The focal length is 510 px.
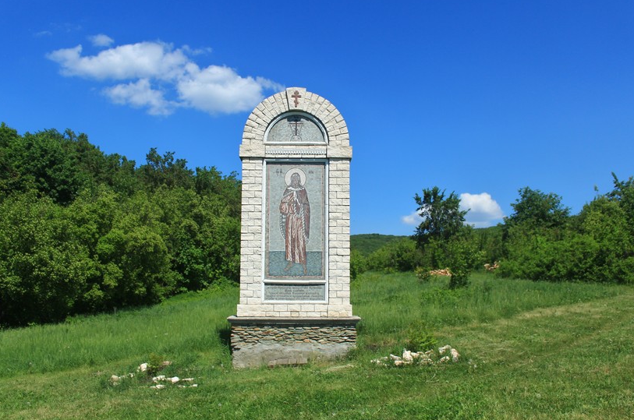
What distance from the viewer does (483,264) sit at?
144 feet

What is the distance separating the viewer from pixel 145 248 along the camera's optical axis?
91.1 ft

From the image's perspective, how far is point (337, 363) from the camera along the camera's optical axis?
11.4 meters

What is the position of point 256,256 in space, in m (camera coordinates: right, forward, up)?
(-1.46, 12.20, -1.12)

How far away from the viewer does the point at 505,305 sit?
17015mm

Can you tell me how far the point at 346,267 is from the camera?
12.2 meters

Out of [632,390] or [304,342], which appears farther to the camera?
[304,342]

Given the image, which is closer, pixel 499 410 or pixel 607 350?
pixel 499 410

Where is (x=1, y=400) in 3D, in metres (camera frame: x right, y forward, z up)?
(-5.90, 9.51, -3.56)

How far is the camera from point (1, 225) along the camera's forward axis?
73.3 feet

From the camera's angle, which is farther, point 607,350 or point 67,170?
point 67,170

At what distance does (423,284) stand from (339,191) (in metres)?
16.9

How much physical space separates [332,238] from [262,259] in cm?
176

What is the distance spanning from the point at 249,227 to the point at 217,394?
14.7 ft

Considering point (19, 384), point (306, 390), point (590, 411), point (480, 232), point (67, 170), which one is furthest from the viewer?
point (480, 232)

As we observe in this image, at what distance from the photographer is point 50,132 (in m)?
53.9

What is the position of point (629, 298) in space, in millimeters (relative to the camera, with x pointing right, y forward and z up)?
(11554, 18825, -3285)

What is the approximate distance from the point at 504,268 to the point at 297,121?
22.4m

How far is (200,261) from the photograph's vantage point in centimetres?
3814

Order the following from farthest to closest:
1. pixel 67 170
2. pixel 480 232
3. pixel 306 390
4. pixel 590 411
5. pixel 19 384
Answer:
pixel 480 232 > pixel 67 170 > pixel 19 384 > pixel 306 390 > pixel 590 411

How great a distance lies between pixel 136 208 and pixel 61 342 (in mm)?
18313

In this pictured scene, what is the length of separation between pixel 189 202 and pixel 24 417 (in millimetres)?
33104

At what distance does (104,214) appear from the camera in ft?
89.8
